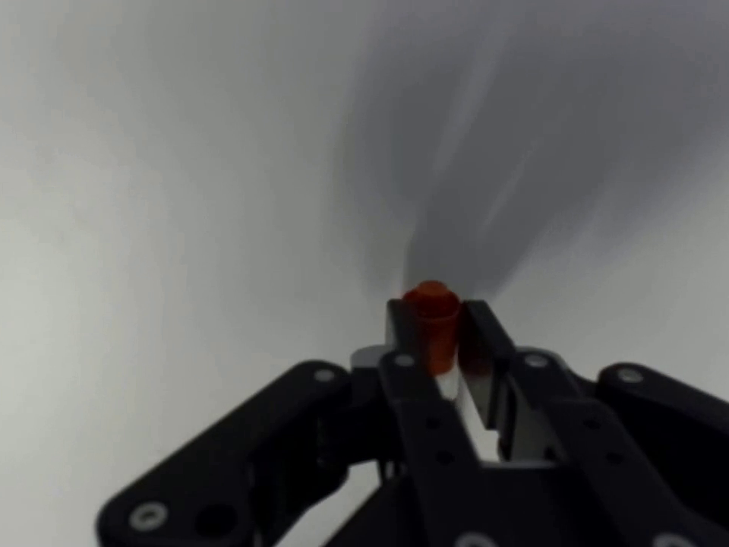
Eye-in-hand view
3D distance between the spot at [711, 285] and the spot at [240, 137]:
17.4 centimetres
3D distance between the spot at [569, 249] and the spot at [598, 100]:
4.9 centimetres
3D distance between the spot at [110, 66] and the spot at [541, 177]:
13.1 centimetres
